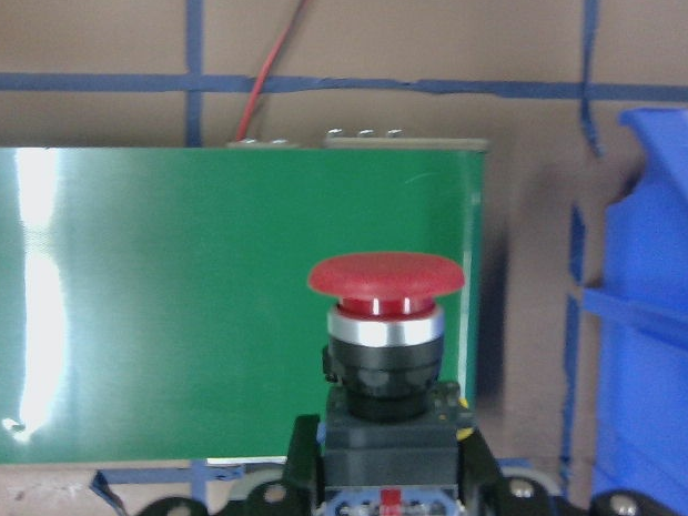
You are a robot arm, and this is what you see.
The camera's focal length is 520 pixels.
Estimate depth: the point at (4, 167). 23.6 cm
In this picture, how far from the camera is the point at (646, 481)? 28.0 cm
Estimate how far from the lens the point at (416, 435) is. 12.9 cm
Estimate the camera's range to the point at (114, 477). 32.7 cm
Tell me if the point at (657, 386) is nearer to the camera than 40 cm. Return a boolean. true
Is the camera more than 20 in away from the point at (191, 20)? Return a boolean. false
